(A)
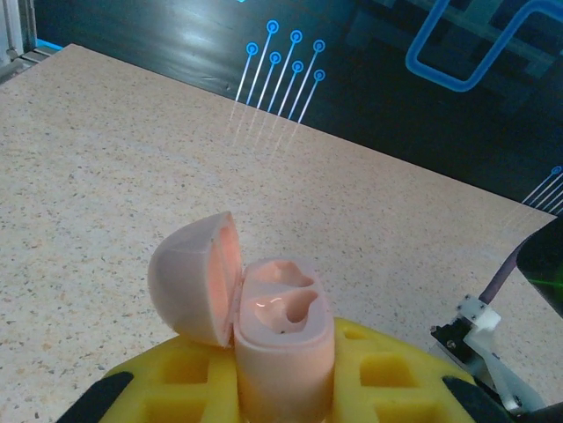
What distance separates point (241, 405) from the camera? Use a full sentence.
The camera is separated from point (241, 405) by 6.5cm.
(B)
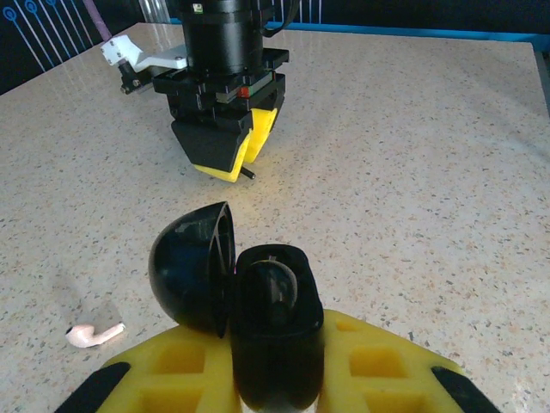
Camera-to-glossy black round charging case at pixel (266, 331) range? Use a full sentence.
The glossy black round charging case at pixel (266, 331) appears at a camera distance of 6.3cm.
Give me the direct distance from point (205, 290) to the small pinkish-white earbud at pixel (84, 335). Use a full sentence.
The vector from point (205, 290) to the small pinkish-white earbud at pixel (84, 335) has a length of 18.9cm.
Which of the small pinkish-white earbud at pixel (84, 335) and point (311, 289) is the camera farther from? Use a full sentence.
In this photo, of the small pinkish-white earbud at pixel (84, 335) and point (311, 289), the more distant one is the small pinkish-white earbud at pixel (84, 335).
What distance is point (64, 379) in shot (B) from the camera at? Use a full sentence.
Point (64, 379) in shot (B) has a depth from the camera of 19.7cm.
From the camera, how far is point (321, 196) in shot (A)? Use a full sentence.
Looking through the camera, point (321, 196) in shot (A) is about 44.8cm away.
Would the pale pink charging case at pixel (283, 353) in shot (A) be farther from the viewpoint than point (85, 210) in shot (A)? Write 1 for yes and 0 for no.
0
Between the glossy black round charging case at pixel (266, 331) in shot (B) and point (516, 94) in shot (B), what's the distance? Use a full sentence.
The straight-line distance between the glossy black round charging case at pixel (266, 331) in shot (B) and point (516, 94) in shot (B) is 43.4cm.
